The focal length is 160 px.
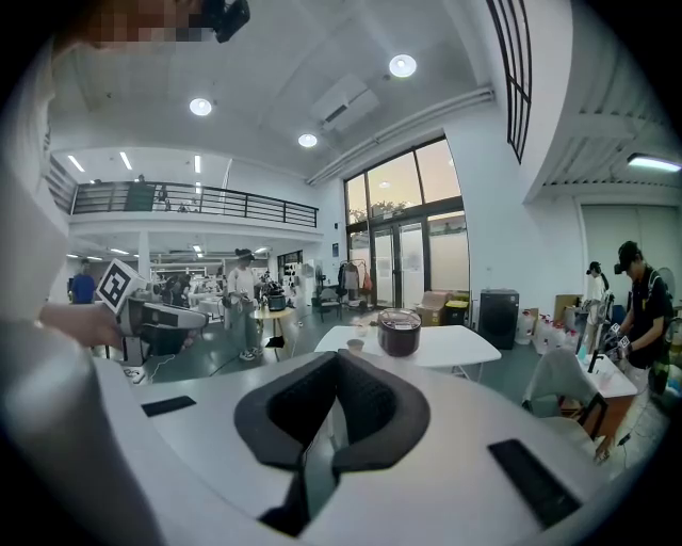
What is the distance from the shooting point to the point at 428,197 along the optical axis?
3.348 m

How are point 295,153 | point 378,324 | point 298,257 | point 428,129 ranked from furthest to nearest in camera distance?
point 298,257 > point 295,153 > point 428,129 > point 378,324

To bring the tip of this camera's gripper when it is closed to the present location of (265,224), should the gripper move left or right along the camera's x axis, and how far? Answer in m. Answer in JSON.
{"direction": "left", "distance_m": 2.102}

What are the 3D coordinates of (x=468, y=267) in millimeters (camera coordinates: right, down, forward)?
(2672, -44, 2846)

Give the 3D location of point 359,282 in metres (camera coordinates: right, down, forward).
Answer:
(0.569, 0.369, 4.623)

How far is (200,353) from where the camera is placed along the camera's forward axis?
191.9cm

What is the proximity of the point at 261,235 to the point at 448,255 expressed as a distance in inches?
187.31

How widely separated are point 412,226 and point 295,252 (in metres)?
4.950

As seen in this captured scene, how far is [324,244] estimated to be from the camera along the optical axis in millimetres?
5555

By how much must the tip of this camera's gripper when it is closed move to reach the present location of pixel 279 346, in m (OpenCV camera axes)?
(-0.780, 0.952, 1.820)

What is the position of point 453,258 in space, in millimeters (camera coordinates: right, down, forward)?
(2460, -231, 3080)

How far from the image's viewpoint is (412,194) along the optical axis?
3.626 metres

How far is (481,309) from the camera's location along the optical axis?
1932mm

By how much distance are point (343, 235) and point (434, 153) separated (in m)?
3.442

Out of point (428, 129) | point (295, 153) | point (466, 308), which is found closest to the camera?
point (466, 308)

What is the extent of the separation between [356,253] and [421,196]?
2.445 meters

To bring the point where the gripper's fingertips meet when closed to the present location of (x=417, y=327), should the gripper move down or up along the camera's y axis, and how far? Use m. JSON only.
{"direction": "down", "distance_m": 0.263}

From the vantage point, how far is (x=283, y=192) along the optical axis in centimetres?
489.6

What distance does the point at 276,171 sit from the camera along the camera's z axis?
4614 millimetres

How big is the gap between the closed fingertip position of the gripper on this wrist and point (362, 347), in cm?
96.7

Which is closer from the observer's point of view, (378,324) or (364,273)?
(378,324)

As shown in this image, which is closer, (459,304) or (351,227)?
(459,304)

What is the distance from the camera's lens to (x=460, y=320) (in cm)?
248.6

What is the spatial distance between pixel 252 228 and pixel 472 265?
527.4 centimetres

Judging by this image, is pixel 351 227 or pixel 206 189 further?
pixel 351 227

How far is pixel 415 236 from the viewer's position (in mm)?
3695

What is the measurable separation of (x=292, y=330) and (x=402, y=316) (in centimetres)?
295.3
